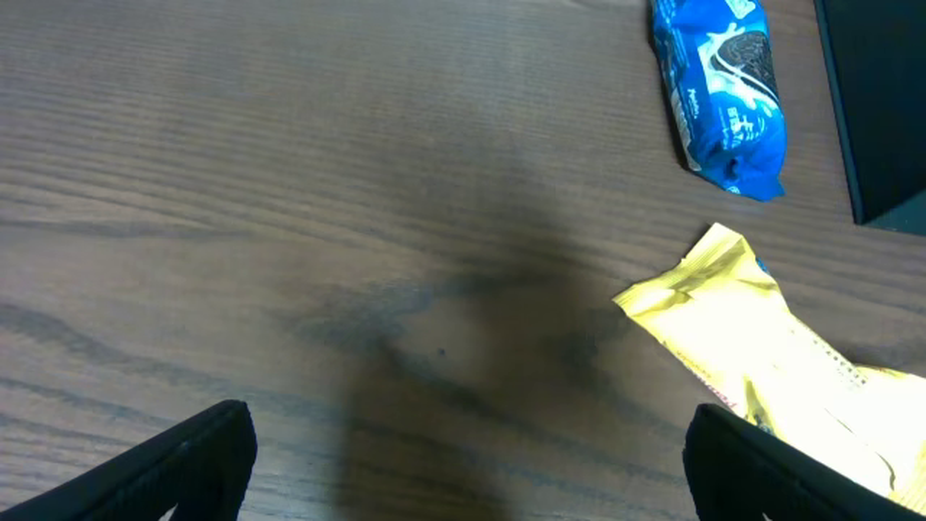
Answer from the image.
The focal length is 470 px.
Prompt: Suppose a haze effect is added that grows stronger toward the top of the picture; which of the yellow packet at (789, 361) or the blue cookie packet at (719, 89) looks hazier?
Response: The blue cookie packet.

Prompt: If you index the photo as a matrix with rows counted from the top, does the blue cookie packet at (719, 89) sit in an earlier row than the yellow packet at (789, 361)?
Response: Yes.

